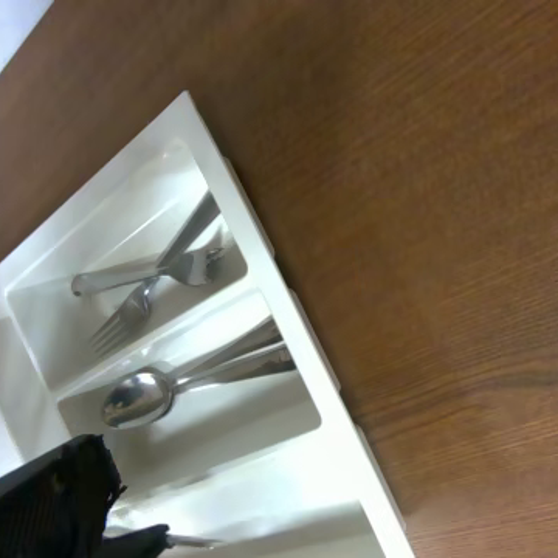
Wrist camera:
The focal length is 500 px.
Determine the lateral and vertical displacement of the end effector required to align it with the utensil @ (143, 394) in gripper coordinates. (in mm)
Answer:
left: 165 mm, down: 181 mm
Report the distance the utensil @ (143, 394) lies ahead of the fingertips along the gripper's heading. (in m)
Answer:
approx. 0.254 m
